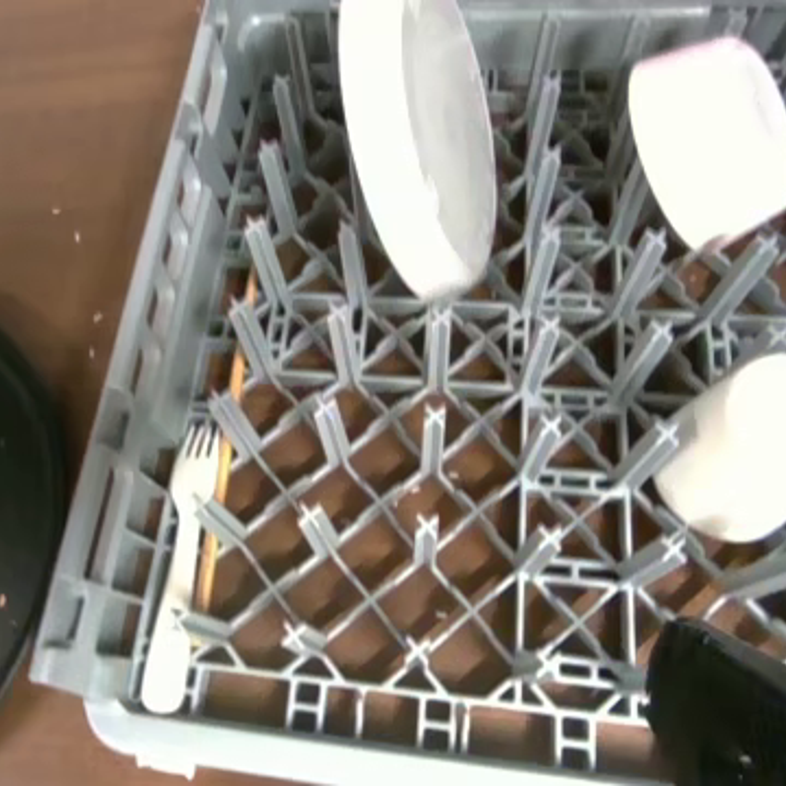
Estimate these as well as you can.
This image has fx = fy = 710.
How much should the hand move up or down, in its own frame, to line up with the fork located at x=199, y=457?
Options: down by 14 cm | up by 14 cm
down by 14 cm
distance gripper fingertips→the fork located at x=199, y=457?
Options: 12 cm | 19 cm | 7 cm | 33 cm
33 cm
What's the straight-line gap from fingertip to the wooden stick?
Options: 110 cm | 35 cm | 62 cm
35 cm
